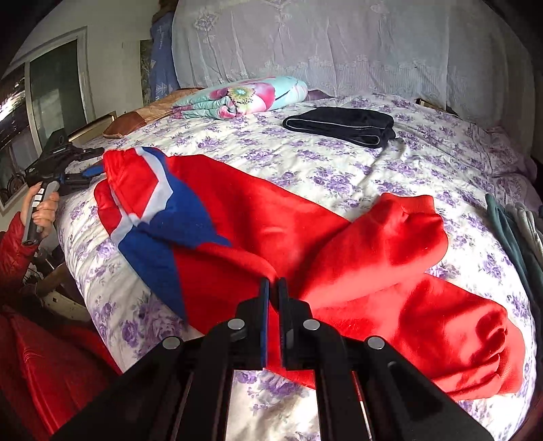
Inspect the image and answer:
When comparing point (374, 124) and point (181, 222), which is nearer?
point (181, 222)

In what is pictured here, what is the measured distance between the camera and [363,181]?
0.959ft

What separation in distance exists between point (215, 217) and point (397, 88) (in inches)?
30.72

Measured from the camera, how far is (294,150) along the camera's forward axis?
378 millimetres

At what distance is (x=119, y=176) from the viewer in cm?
25.2

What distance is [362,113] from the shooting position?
1.523 feet

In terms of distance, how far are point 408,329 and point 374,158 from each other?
0.350 m

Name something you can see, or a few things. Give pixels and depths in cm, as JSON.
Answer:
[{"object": "bed", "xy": [339, 169], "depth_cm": 31.6}, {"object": "red pants", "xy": [305, 244], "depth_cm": 17.0}]

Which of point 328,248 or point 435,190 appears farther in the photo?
point 435,190

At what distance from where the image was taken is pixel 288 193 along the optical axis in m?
0.205

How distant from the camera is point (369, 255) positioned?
13.9 cm

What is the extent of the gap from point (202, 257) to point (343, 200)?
0.609ft

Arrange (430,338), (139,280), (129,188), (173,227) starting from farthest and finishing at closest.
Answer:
(129,188) > (173,227) > (139,280) > (430,338)

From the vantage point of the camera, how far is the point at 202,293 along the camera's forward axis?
14.6cm

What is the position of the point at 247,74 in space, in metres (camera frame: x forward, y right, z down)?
(0.854, -0.130, -0.812)

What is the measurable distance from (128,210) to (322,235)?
232 mm

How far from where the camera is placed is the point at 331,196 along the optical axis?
0.863 ft

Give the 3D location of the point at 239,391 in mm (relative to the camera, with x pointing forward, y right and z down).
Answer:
(106, -22, 104)
